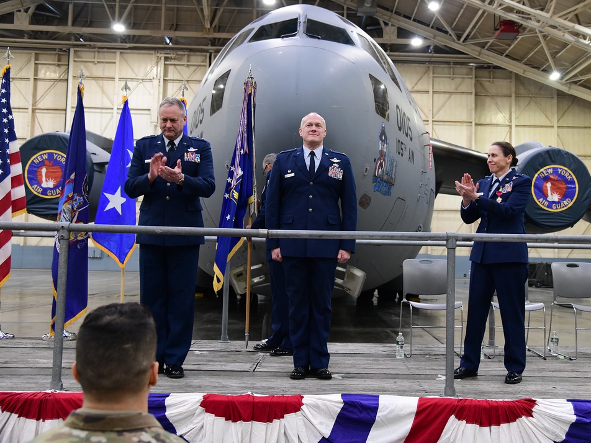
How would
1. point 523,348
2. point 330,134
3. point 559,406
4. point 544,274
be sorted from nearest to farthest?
point 559,406 < point 523,348 < point 330,134 < point 544,274

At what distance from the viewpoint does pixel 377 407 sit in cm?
257

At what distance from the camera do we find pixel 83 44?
21184mm

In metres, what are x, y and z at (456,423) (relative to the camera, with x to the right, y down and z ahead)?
(0.86, 1.08, 2.58)

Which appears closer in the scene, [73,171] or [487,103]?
[73,171]

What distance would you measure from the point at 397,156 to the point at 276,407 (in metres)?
3.60

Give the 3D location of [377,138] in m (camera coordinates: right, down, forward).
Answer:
(0.84, -0.85, 4.96)

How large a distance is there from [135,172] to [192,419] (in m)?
1.77

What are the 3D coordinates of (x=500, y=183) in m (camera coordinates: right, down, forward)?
(1.51, -0.28, 3.57)

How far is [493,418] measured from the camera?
2.59 meters

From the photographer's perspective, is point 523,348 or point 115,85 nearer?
point 523,348

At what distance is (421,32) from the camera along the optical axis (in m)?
20.0

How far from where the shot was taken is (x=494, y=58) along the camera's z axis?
2035 centimetres

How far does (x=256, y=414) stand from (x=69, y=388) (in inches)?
46.9

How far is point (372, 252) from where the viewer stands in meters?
5.89

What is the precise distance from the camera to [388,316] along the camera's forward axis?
28.3ft

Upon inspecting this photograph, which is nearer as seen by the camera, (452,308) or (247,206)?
(452,308)

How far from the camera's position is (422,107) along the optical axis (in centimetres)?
2177

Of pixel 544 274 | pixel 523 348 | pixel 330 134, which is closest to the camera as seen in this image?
pixel 523 348

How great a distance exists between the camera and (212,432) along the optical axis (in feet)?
8.37

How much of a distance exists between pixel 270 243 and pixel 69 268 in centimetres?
217

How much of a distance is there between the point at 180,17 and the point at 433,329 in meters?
18.8

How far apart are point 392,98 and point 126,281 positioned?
13.2 meters
